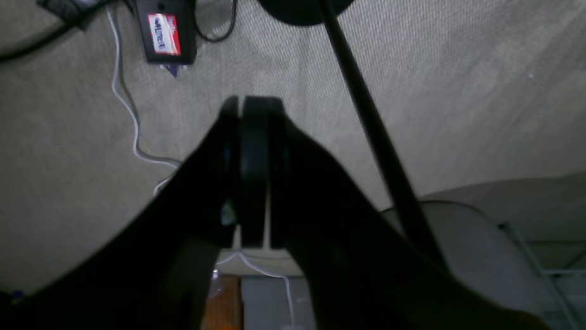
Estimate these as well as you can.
[request] If I'm looking through this camera, how far away is pixel 282,38, in inches?
[reply] 26 inches
[request] closer one? pixel 248,322 / pixel 185,123
[reply] pixel 185,123
[request] How far does pixel 285,91 lie from the point of view of this shot, in inches?
[reply] 29 inches
[request] Along the viewing direction, how far away is pixel 268,62, in inches?
[reply] 27 inches
